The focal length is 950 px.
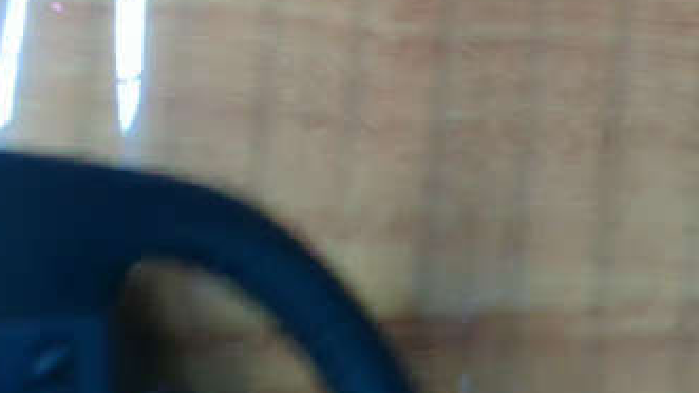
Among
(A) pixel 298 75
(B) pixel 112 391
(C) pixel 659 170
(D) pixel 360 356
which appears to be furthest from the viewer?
(A) pixel 298 75

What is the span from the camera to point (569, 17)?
0.42 m

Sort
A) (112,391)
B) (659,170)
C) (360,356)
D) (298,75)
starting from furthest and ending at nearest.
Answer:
(298,75)
(659,170)
(360,356)
(112,391)

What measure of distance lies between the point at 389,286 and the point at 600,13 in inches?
6.13

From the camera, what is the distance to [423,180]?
42.9 centimetres

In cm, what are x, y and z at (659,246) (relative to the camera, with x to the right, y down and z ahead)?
(13.8, 2.2, 41.2)

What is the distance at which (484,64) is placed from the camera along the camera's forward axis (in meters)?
0.43

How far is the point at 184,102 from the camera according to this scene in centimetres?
44.7

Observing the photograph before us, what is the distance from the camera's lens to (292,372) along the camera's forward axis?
0.43 metres

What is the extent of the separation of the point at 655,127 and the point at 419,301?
132mm

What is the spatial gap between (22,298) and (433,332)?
0.19 meters

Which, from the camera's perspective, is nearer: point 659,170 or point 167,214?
point 167,214

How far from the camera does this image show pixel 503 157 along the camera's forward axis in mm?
424

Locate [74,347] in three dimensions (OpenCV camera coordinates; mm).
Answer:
(-81, 45, 302)

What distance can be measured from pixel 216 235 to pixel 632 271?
7.51 inches

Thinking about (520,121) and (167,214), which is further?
(520,121)

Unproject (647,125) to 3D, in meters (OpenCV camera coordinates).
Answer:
(0.133, -0.032, 0.415)

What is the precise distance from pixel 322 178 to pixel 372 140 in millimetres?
29

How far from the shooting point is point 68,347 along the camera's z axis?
11.85 inches

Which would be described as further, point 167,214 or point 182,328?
point 182,328

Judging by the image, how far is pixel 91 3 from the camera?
45.5 cm

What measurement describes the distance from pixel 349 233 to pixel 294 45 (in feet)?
0.29

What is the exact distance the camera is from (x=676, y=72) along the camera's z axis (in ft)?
1.36
